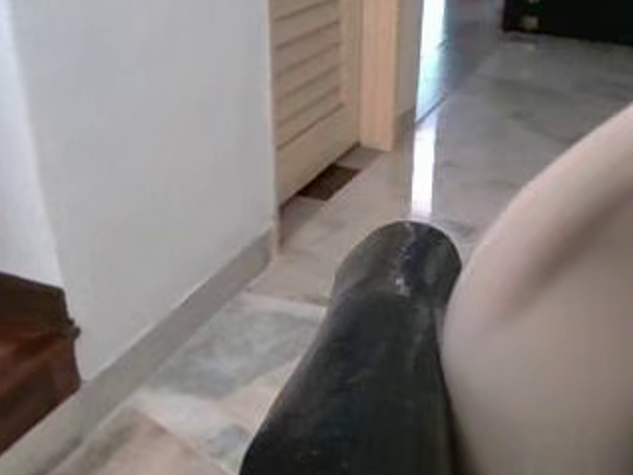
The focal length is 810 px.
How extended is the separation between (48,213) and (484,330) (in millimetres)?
1054

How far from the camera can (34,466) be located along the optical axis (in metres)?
1.115

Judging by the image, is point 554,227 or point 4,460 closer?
point 554,227

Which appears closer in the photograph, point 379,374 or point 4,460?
point 379,374

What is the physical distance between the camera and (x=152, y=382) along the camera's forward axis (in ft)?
4.342

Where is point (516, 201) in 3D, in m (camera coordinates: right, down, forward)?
(0.016, -0.003, 0.061)

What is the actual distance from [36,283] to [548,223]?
44.67 inches

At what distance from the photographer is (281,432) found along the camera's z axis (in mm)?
59

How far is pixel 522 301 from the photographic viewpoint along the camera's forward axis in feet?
0.196

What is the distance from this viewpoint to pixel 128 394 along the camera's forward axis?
4.224 ft

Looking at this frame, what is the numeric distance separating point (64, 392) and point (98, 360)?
73mm

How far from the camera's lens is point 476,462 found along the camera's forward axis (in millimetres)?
65

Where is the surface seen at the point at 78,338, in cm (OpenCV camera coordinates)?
(-32.0, 14.1, 115.4)

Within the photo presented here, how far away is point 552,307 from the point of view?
60mm

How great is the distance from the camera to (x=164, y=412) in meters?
1.257

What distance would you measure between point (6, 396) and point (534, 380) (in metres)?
1.075

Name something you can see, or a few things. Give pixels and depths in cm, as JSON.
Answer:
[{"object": "curved cream dustpan handle", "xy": [604, 299], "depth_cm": 5.8}]
